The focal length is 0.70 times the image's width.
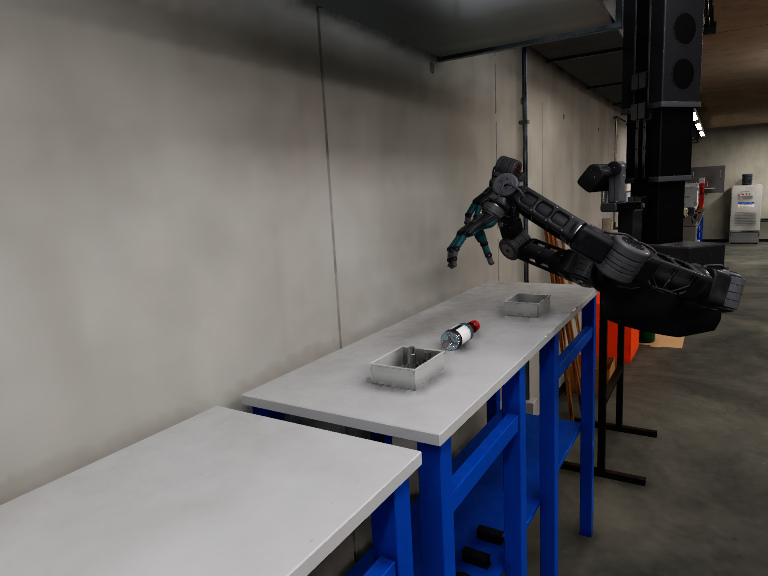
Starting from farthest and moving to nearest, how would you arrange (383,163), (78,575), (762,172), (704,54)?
(762,172) → (704,54) → (383,163) → (78,575)

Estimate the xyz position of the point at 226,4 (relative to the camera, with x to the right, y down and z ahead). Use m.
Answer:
(-0.353, -0.635, 1.224)

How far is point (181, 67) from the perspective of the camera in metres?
1.13

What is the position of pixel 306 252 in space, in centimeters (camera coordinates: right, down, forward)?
(-21.3, -9.8, 150.2)

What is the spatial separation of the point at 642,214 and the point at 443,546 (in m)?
1.15

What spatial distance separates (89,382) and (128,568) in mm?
429

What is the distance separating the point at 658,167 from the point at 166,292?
53.67 inches

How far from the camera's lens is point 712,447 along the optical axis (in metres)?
3.20

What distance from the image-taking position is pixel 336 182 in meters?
1.60

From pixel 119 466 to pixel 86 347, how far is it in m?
0.22

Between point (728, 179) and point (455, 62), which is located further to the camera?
point (728, 179)

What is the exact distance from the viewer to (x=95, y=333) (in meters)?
1.00

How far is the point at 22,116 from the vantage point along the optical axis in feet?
2.88

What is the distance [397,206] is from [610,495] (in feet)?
6.33

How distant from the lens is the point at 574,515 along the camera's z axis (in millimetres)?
2618

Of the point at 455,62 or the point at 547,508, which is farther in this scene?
the point at 455,62

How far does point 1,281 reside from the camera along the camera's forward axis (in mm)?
863

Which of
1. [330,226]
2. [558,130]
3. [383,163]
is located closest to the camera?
[330,226]

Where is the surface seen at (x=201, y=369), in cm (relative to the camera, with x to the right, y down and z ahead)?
(-40.4, 18.0, 120.9)

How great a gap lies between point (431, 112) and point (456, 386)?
4.134 ft

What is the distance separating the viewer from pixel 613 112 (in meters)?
5.59

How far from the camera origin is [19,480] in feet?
2.95
